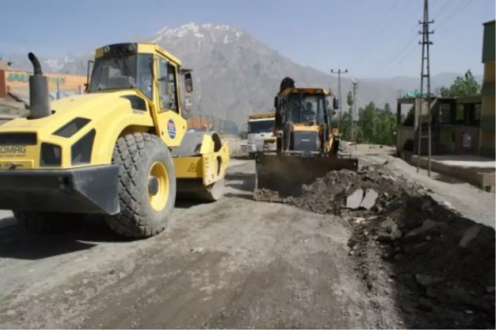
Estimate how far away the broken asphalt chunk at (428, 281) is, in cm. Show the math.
Edge pixels: (414, 276), (442, 280)
True span ≈ 30.3 cm
Span in the image = √((442 − 414)² + (280 − 276)²) = 28 px
Focal length ≈ 450 px
Distance = focal length × true span / span in the image = 450 × 30.3 / 28 = 487.0 cm
